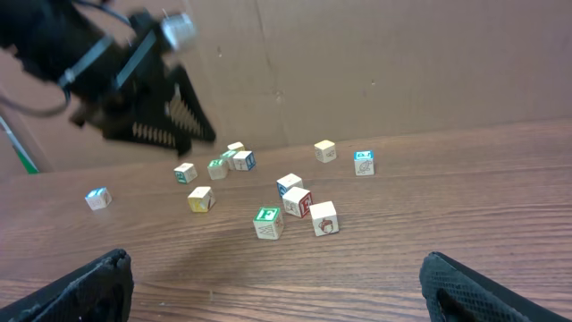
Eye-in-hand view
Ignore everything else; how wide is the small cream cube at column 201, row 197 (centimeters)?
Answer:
4.0 cm
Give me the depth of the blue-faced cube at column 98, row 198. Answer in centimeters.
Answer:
56.3 cm
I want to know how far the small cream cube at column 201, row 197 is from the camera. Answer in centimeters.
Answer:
47.1 cm
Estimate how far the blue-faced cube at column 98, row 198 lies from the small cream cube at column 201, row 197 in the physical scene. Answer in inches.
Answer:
9.7 in
